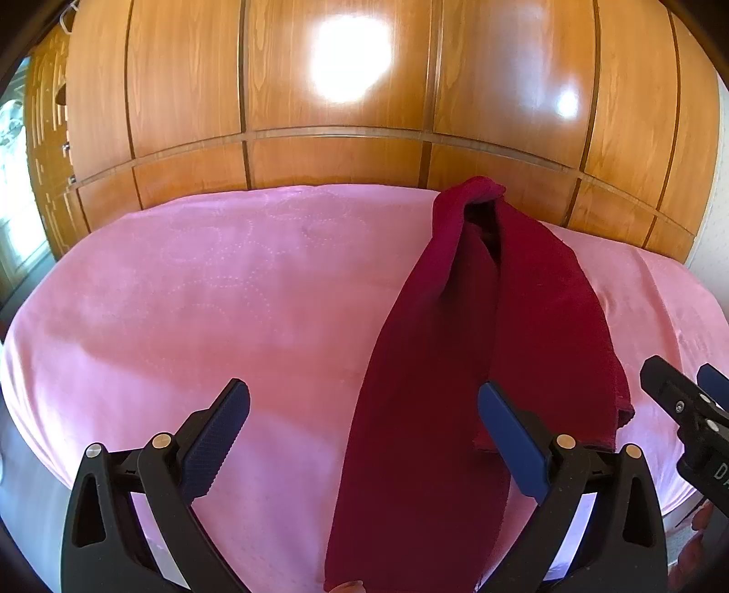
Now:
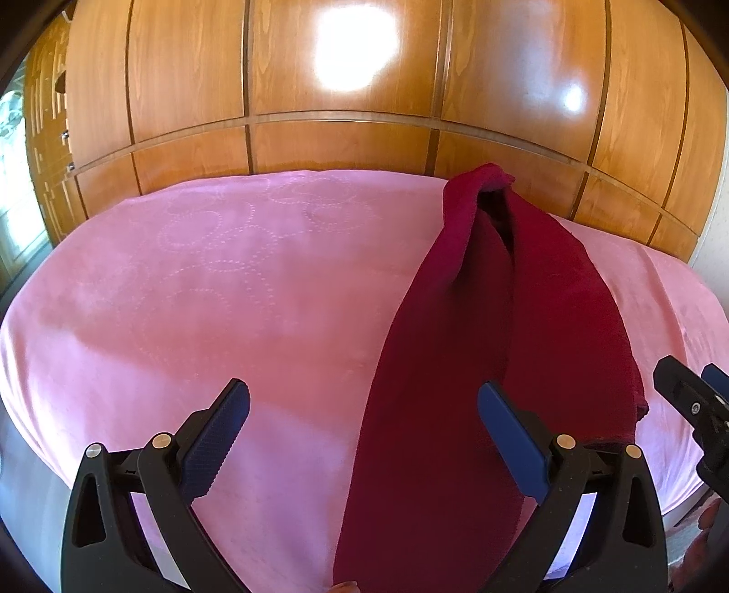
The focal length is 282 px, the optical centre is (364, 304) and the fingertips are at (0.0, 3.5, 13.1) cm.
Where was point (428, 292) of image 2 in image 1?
[416, 303]
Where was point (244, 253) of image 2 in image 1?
[243, 269]
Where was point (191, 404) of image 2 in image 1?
[192, 408]
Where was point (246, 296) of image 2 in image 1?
[245, 311]
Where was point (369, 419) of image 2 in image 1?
[357, 425]
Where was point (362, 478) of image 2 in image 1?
[352, 481]
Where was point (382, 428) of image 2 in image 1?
[371, 429]
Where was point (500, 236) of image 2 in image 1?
[486, 248]
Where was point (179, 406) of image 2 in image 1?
[183, 413]
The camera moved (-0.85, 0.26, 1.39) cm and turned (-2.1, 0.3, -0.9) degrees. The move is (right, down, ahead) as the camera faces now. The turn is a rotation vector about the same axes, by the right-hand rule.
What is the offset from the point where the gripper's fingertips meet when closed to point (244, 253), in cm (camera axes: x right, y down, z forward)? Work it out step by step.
Match in image 1: (243, 269)
Lens distortion: small
With the camera's turn undone = (243, 269) rotated by (2.1, -0.3, 0.9) degrees = (241, 256)
Shift in x = 241 − 244 = -3 px, too small to triangulate
Depth by eye ≈ 31.5 cm
Right of the camera ≈ -14.5 cm
Down from the camera ≈ -6.2 cm
Offset = (right, down, depth) − fingertips = (-14.5, -6.2, 31.5) − (0.0, 3.5, 13.1) = (-14.5, -9.7, 18.4) cm
Would closing now pinch that exact spot? no
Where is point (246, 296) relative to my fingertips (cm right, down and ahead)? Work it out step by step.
Match in image 1: (245, 311)
Lens distortion: small
With the camera's turn undone = (245, 311) rotated by (2.1, -0.3, 0.9) degrees = (243, 299)
Shift in x = 243 − 246 = -3 px, too small to triangulate
Depth by eye ≈ 26.0 cm
Right of the camera ≈ -11.6 cm
Down from the camera ≈ -0.8 cm
Offset = (right, down, depth) − fingertips = (-11.6, -0.8, 26.0) − (0.0, 3.5, 13.1) = (-11.6, -4.3, 12.9) cm
Would closing now pinch that exact spot? no
